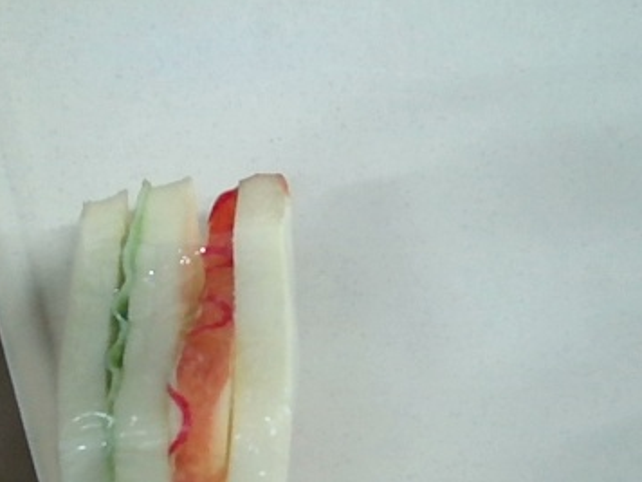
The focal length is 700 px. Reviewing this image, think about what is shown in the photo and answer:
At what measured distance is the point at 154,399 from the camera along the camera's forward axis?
0.12m

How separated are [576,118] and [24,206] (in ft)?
0.58

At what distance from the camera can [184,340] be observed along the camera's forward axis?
4.77 inches

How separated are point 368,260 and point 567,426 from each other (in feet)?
0.31

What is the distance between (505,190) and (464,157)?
0.058ft

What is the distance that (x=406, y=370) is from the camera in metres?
0.23

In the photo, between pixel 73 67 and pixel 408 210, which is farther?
pixel 408 210

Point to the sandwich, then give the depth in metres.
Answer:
(179,401), 0.116 metres

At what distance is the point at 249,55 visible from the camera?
215mm

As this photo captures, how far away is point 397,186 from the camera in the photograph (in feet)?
0.74

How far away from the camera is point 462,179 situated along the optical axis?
0.23m

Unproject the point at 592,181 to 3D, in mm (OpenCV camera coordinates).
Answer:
(89, -19, 240)

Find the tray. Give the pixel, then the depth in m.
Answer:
[505, 150], 0.233 m

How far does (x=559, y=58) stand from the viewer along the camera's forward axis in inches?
9.27

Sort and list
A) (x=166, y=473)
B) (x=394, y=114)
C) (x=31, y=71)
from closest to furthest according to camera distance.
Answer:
(x=166, y=473) → (x=31, y=71) → (x=394, y=114)

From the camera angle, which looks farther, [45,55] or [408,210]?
[408,210]

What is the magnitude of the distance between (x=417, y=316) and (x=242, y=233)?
11.2 cm

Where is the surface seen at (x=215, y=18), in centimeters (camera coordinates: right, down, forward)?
(-3.1, -6.5, 21.3)

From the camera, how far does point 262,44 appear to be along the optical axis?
216 mm
